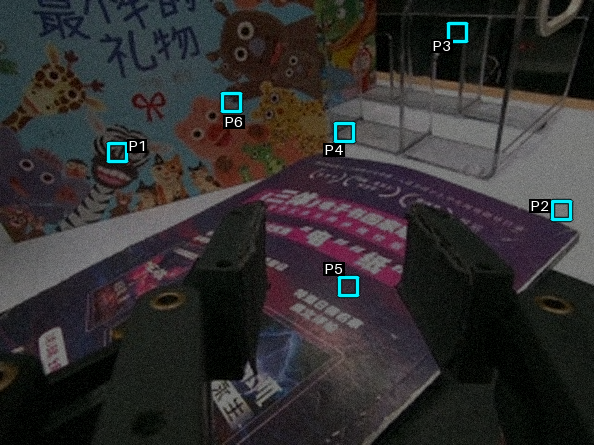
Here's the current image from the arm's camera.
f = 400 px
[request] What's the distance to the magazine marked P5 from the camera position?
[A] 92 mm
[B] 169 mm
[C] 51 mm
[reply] [B] 169 mm
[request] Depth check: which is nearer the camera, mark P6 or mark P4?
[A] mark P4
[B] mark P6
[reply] [B] mark P6
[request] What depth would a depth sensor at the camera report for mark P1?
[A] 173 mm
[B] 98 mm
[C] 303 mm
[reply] [C] 303 mm
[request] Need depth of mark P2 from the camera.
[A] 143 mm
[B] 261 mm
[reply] [B] 261 mm
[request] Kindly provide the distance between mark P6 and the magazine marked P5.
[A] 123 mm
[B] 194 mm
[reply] [B] 194 mm
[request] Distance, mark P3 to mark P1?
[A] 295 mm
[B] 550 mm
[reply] [A] 295 mm
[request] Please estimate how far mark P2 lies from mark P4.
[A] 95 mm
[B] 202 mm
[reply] [B] 202 mm
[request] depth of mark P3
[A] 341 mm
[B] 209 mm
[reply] [A] 341 mm
